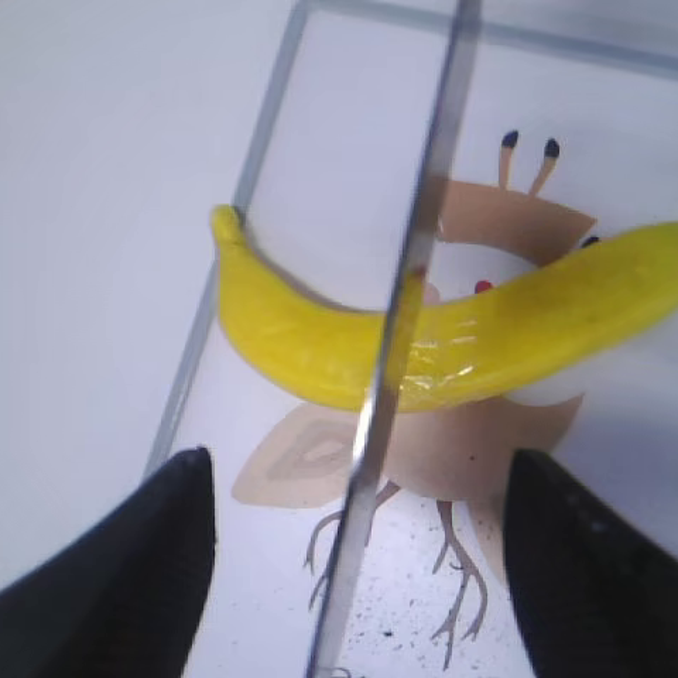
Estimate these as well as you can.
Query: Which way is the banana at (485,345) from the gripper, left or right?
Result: right
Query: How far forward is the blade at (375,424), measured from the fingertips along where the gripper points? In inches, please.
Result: about 5.1 in
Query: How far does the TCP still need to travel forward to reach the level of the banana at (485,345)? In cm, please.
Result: about 11.2 cm
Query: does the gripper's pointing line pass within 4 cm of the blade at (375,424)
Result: no
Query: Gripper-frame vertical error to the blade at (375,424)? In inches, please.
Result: down 2.2 in
